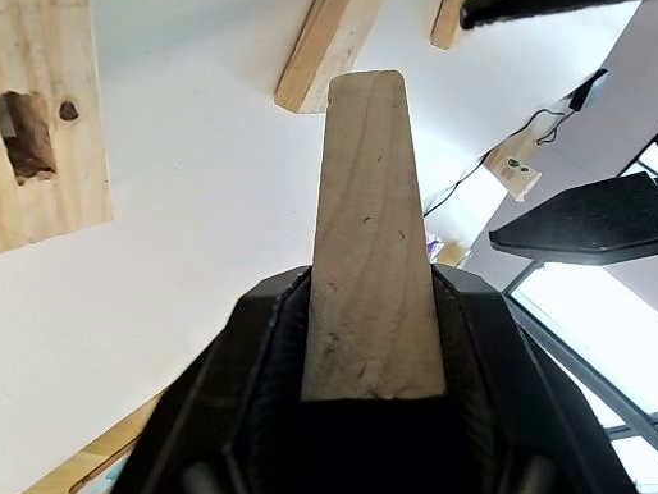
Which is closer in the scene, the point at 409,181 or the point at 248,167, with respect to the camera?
the point at 409,181

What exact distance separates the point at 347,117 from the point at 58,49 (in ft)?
0.325

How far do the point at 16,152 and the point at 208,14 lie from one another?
10.1 cm

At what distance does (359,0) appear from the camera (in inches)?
8.82

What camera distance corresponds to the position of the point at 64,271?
24.0 centimetres

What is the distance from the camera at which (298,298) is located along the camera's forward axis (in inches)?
3.26

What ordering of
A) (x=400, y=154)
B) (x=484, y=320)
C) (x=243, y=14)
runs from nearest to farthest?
(x=484, y=320), (x=400, y=154), (x=243, y=14)

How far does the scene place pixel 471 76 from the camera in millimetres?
421

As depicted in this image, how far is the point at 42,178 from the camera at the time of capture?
0.166 meters

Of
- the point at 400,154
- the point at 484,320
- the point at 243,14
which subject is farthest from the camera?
the point at 243,14

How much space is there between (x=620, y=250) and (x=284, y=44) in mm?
205

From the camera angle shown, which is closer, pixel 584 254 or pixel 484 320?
pixel 484 320

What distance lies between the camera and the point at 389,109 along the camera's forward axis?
0.122m

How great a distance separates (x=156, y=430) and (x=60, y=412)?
0.348m

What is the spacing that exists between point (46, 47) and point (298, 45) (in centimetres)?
13.5

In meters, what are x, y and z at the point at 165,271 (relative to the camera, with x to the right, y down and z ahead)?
(-0.119, 0.019, 0.300)

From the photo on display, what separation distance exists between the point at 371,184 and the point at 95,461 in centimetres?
53.2

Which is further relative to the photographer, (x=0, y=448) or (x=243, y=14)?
(x=0, y=448)

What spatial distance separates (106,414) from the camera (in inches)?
15.14

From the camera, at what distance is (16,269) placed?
21.8 centimetres

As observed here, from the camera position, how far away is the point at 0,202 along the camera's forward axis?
160 mm

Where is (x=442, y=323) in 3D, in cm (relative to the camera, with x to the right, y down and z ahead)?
(2.4, 1.6, 7.8)

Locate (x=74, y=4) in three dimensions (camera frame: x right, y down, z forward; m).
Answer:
(-0.080, -0.077, 0.134)
